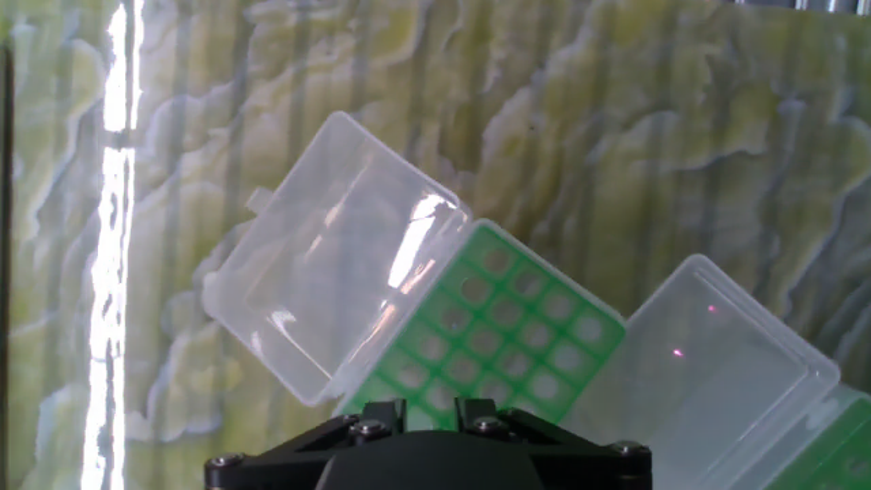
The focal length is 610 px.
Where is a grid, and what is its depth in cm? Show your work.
Pixel: (509, 339)
Edge pixels: (414, 313), (560, 418)
Size in the image = sqrt((560 - 414)^2 + (418 - 313)^2) = 180 px
Actual size ≈ 8.3 cm
Distance = focal length * actual size / size in the image = 610 * 8.3 / 180 = 28.1 cm
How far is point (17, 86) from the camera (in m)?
0.416
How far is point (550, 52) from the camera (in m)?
0.403
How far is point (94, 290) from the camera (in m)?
0.424
